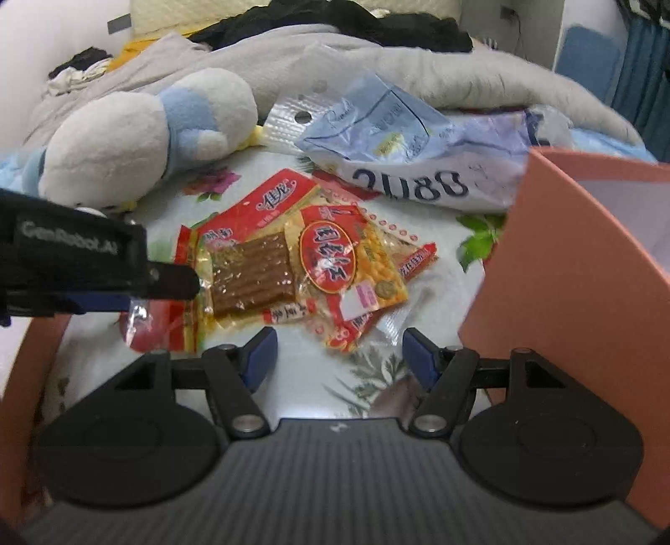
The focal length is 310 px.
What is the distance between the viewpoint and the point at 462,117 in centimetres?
45.6

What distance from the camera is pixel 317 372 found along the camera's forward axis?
0.163 meters

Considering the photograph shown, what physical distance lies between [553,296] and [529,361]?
0.037m

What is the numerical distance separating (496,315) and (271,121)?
1.018 ft

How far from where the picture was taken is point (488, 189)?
0.241 metres

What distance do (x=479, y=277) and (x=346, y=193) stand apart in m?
0.136

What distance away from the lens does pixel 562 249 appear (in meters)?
0.090

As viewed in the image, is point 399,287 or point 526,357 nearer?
point 526,357

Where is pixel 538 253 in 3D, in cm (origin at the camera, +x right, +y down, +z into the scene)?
(7.8, -0.3, 10.4)

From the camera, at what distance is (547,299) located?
0.101m

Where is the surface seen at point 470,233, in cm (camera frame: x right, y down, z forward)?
(11.2, -2.3, 24.8)

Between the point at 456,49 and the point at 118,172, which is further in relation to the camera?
the point at 456,49

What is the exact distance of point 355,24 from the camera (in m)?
0.526

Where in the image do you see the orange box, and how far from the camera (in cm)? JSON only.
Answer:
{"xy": [557, 268], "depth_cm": 9.4}

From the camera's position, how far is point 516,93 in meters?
0.445

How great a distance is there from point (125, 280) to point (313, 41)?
49.2 cm

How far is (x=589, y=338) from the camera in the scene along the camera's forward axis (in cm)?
8.0

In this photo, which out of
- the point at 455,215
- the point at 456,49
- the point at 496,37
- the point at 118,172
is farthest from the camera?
the point at 496,37
